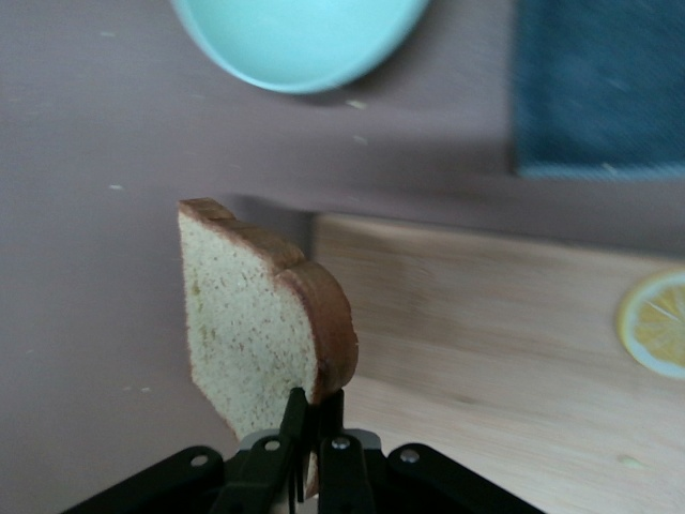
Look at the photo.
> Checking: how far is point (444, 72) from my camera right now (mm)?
It's 219 millimetres away.
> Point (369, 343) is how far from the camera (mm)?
Estimated at 275 millimetres.
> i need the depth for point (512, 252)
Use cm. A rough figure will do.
Looks like 23 centimetres.
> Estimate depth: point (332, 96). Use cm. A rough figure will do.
25 centimetres from the camera.
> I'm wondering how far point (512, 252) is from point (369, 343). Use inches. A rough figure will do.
That's roughly 4 inches.
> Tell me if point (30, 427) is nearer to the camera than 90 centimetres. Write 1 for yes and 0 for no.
1
